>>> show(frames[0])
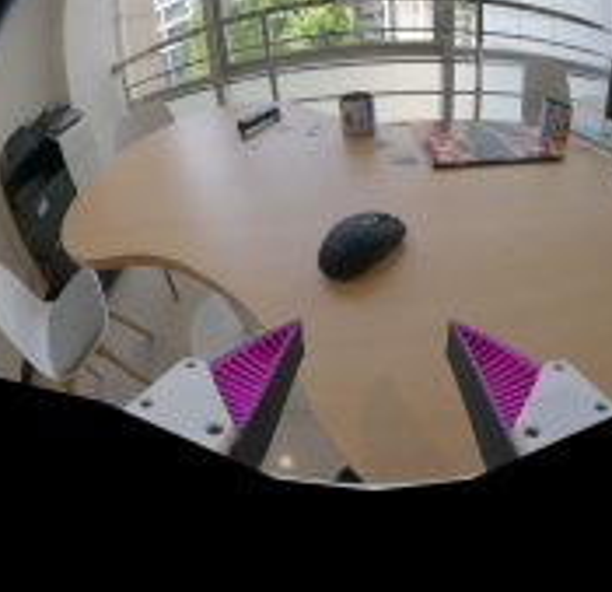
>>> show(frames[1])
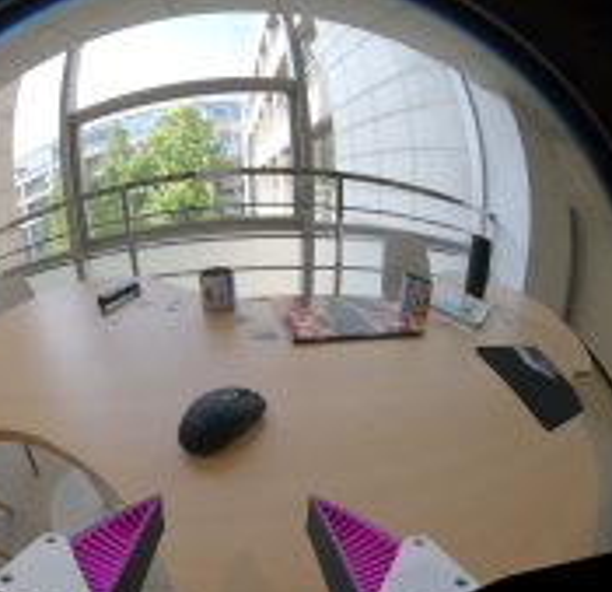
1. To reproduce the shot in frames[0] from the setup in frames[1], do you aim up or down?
down
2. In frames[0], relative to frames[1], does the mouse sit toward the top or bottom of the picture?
top
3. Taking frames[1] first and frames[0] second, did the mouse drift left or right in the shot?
right
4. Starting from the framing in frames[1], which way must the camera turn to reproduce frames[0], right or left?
left
